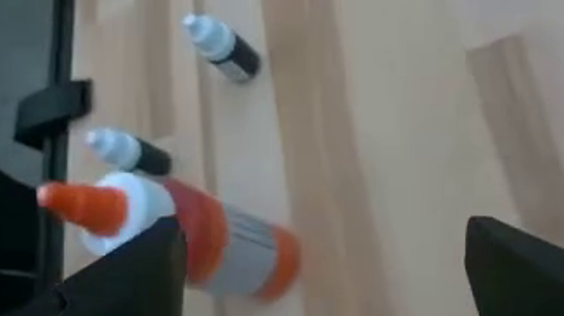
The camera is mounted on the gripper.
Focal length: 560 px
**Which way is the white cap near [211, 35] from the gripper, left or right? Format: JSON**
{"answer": "left"}

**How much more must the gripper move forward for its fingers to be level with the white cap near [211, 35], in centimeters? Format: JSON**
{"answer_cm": 16.1}

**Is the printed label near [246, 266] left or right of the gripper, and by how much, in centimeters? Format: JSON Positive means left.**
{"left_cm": 2.1}

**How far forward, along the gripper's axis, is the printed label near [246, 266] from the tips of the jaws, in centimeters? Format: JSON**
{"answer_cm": 8.1}

